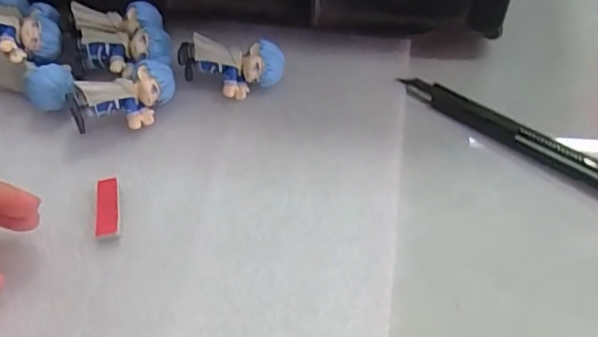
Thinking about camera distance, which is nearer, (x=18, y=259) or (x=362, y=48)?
(x=18, y=259)

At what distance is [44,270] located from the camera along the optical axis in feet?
0.973

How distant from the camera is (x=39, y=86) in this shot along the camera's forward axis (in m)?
0.341

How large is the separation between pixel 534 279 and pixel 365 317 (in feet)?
0.290

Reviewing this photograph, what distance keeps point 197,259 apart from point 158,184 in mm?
55

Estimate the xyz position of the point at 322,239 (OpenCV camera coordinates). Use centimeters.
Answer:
(1.2, 3.7, 30.2)

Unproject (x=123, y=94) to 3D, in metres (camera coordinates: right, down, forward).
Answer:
(-0.102, -0.043, 0.338)

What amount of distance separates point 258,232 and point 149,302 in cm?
6.5

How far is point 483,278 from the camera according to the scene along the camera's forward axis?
0.954ft

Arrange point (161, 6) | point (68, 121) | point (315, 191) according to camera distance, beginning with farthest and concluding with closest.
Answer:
point (161, 6)
point (68, 121)
point (315, 191)

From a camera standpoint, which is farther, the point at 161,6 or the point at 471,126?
the point at 161,6

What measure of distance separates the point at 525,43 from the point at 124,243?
282 millimetres

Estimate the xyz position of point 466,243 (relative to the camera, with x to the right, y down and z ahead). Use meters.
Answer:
(0.086, 0.039, 0.299)

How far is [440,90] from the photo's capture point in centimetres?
36.2

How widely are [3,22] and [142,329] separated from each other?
0.213 m

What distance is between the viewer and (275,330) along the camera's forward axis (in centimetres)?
27.2

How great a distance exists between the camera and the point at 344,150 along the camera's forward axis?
33.8 centimetres

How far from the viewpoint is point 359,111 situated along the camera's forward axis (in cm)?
35.5

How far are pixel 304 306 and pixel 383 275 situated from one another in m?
0.042

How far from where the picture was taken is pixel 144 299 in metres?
0.287

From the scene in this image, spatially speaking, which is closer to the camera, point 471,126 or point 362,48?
point 471,126

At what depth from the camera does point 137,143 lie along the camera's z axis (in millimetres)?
348

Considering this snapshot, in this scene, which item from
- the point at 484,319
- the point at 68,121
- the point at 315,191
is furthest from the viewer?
the point at 68,121
